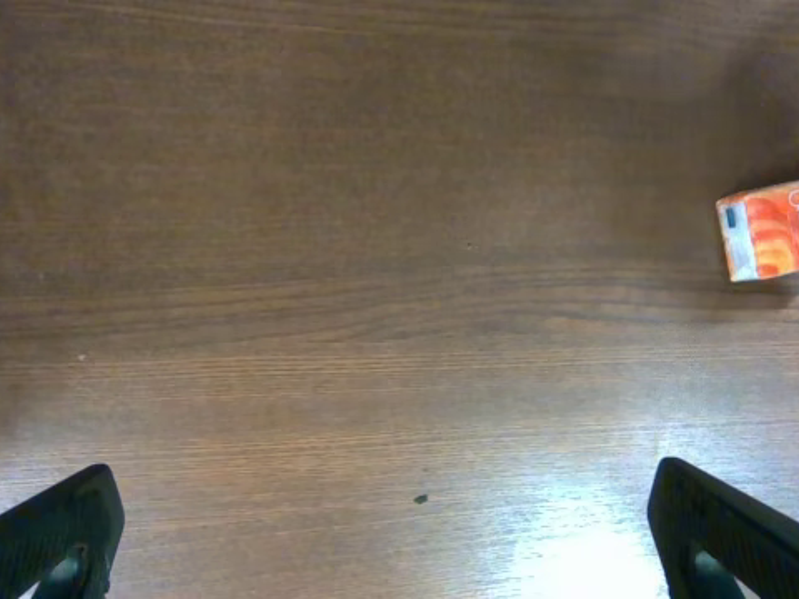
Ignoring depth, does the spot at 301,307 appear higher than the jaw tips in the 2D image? Yes.
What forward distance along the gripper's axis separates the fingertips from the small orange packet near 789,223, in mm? It's 235 mm.
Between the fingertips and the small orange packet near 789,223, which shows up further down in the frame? In the frame, the fingertips appear further down.
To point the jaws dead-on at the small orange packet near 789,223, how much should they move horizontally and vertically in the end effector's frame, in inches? It's 9.3 in right and 1.0 in down.
